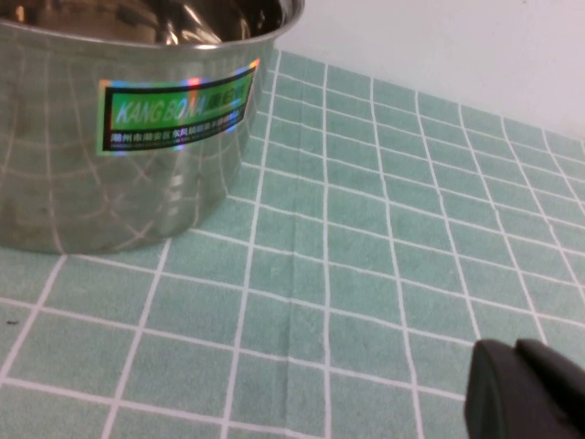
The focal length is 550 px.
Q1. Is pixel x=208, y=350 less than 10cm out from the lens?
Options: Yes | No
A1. No

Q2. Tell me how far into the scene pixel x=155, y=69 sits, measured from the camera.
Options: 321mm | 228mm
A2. 228mm

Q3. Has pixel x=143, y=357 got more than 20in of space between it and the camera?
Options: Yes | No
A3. No

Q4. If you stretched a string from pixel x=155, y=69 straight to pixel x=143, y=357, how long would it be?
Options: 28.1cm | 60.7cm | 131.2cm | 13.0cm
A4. 13.0cm

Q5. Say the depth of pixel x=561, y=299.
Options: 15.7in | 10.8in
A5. 15.7in

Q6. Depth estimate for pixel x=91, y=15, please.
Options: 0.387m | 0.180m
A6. 0.387m

